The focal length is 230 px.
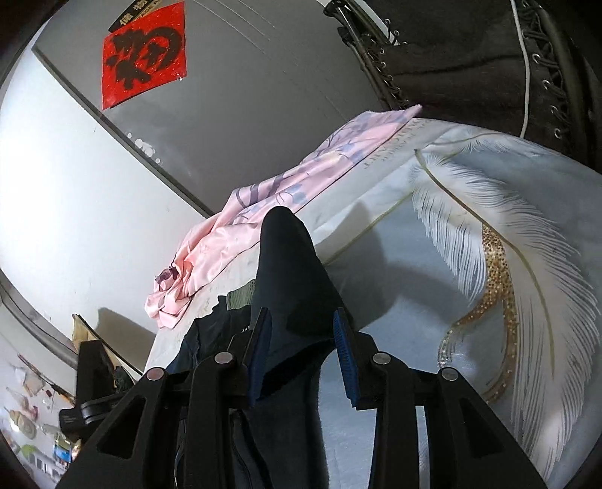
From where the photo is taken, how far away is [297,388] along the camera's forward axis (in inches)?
6.69

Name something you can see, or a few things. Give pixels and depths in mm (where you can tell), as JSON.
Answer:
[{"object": "crumpled pink floral sheet", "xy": [233, 241], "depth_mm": 499}, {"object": "red paper sign", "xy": [145, 53]}, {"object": "pale feather-print cover", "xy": [470, 245], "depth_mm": 148}]

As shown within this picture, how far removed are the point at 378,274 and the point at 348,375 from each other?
0.473ft

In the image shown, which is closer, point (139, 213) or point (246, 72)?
point (246, 72)

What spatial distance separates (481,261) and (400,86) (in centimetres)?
53.1

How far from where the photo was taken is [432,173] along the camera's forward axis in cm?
22.6

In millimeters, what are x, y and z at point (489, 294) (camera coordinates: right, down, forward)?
(125, 25, 118)

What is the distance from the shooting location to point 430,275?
163 mm

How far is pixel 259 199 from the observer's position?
1.781ft

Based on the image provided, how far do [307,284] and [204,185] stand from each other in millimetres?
697

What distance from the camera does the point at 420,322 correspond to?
0.147 meters

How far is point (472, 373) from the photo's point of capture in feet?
0.321

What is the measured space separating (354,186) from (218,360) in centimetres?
32.2

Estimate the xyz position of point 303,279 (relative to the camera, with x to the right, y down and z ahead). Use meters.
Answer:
(0.000, 0.017, 0.171)

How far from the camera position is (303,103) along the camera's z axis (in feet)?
2.008

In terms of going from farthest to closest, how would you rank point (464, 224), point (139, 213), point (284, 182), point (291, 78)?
point (139, 213) → point (291, 78) → point (284, 182) → point (464, 224)

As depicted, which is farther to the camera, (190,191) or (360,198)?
(190,191)

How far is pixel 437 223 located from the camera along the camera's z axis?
0.185 metres
